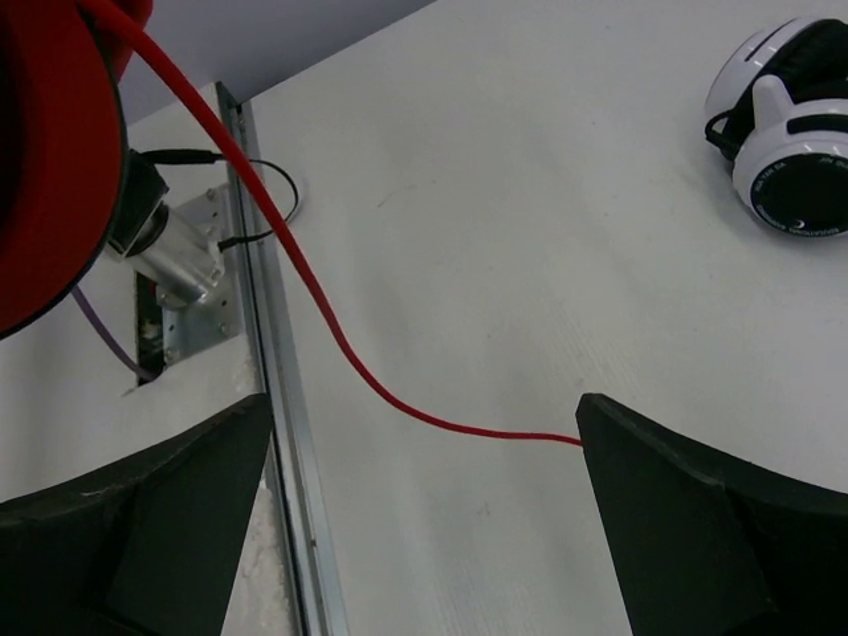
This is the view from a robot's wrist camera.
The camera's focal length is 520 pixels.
What forward distance along the gripper's axis separates the fingertips from the headphones located at <778, 96>, in cm? Number only. Answer: 22.1
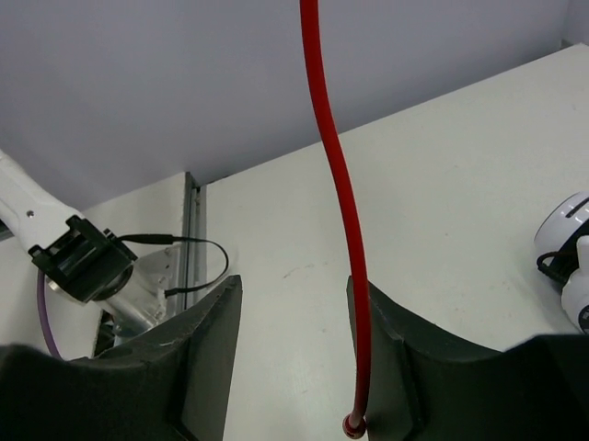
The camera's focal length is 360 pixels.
What forward distance along the gripper's axis separates the fingertips from the headphones located at <561, 241>, in cm? Number only. Answer: 11.1
